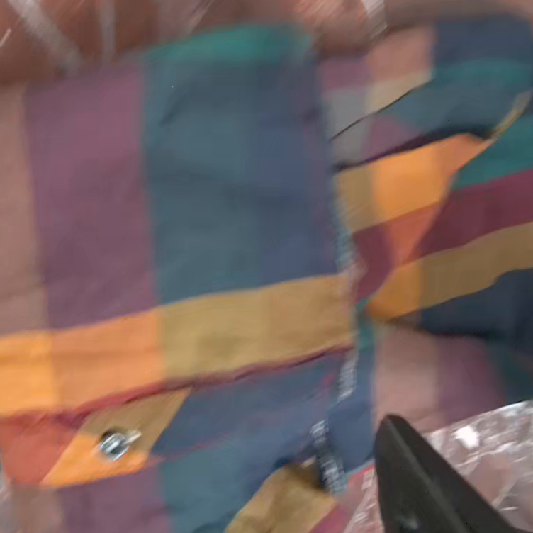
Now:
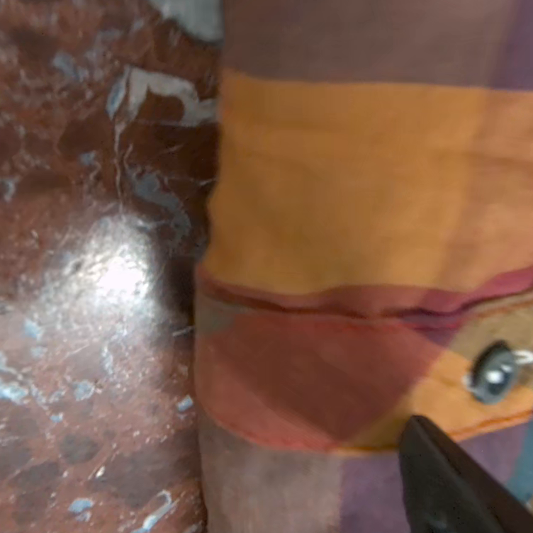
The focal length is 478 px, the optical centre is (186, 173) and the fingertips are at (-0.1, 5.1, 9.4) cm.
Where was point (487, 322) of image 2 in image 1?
[101, 419]
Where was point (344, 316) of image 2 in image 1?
[24, 422]
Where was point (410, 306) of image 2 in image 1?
[54, 415]
